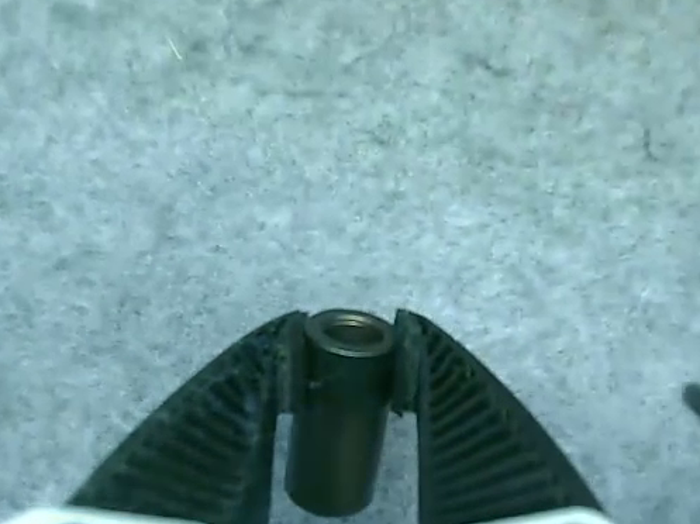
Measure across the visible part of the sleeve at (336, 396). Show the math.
Real size ≈ 3.7 cm
Edges: (326, 516), (344, 310)
Size in the image = √((344 - 326)² + (516 - 310)²) = 207 px
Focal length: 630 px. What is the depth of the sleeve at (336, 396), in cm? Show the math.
Depth = focal length × real size / size in the image = 630 × 3.7 / 207 = 11.3 cm
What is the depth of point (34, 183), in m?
0.164
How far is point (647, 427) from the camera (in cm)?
16.1
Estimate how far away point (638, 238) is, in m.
0.155
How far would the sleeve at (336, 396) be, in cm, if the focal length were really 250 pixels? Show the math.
Depth = focal length × real size / size in the image = 250 × 3.7 / 207 = 4.5 cm
